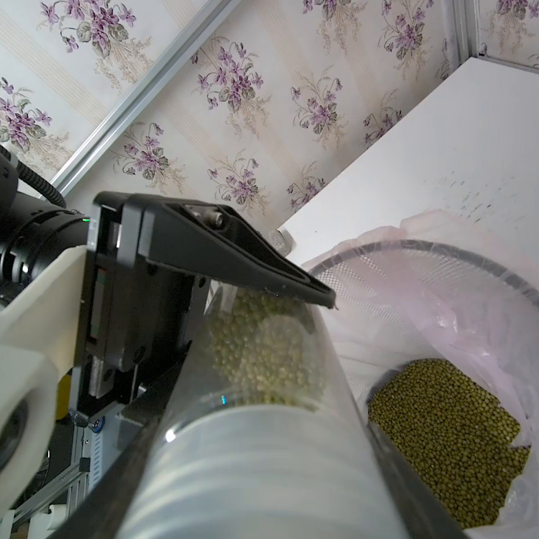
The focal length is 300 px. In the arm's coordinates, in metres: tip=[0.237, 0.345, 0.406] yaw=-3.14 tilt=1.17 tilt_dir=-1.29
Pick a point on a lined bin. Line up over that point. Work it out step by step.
Lined bin: at (528, 275)
Where the gripper would land: (443, 487)
Error right in the image ≈ 0.109 m
Error up in the image ≈ 0.090 m
Image right, in the arm's axes = (cos(yaw), sin(yaw)) = (cos(-3.14), sin(-3.14)) = (-1.000, -0.002)
Image up, in the arm's axes = (-sin(yaw), cos(yaw)) = (0.002, -1.000)
Move = error right × image right + error up × image up = 0.109 × (-1.000, -0.002) + 0.090 × (0.002, -1.000) = (-0.109, -0.090) m
Goal = tip + move = (0.237, 0.345) + (-0.109, -0.090) = (0.128, 0.255) m
Length of the move = √((-0.109)² + (-0.090)²) = 0.141 m
Lined up to begin with (within 0.02 m)? 0.141 ≥ 0.02, so no
